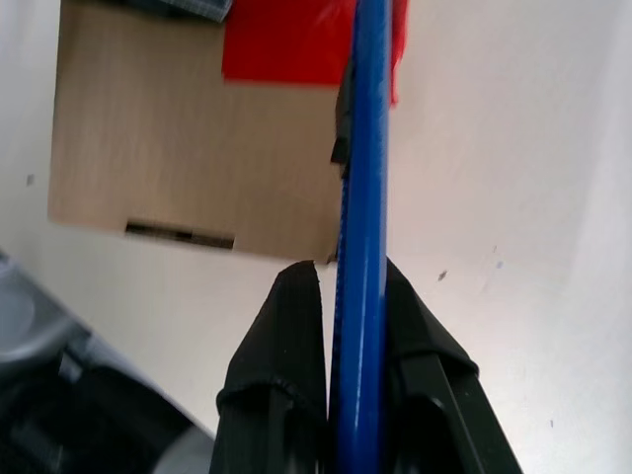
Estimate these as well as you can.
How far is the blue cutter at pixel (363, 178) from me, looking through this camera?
The estimated depth of the blue cutter at pixel (363, 178) from the camera is 6.7 centimetres.
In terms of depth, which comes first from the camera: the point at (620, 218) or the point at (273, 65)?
Looking at the point at (620, 218) and the point at (273, 65), what sits nearer the lens is the point at (273, 65).
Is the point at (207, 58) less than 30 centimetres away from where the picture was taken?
yes
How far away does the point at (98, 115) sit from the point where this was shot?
The distance from the camera to the point at (98, 115) is 12.6 centimetres.
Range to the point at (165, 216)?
Along the camera's viewing axis, the point at (165, 216) is 13.0 centimetres out.
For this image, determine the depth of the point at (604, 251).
From the viewpoint of this photo, the point at (604, 251) is 17.0 centimetres away.
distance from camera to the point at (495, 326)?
Measured from the camera, the point at (495, 326) is 17.9 centimetres away.
